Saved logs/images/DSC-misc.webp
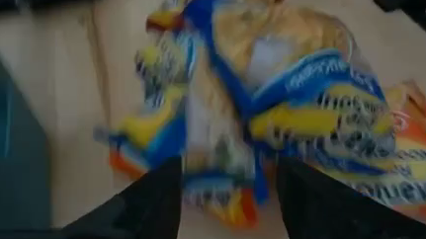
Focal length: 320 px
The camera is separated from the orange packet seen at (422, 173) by 207 mm.
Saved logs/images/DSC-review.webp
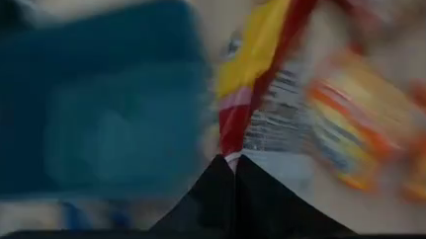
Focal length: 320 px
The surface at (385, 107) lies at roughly 291 mm from the camera.
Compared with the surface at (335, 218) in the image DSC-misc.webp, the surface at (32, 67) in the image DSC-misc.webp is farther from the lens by 273 mm.
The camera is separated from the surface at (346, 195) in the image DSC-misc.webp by 75 mm.
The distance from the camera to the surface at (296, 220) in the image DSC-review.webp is 64 mm.
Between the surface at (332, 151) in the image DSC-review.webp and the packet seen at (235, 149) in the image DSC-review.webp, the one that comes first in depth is the packet seen at (235, 149) in the image DSC-review.webp.
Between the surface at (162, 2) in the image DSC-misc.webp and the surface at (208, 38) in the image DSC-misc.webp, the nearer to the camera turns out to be the surface at (208, 38) in the image DSC-misc.webp.
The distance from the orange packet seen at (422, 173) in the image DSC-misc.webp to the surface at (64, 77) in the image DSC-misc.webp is 325 mm.
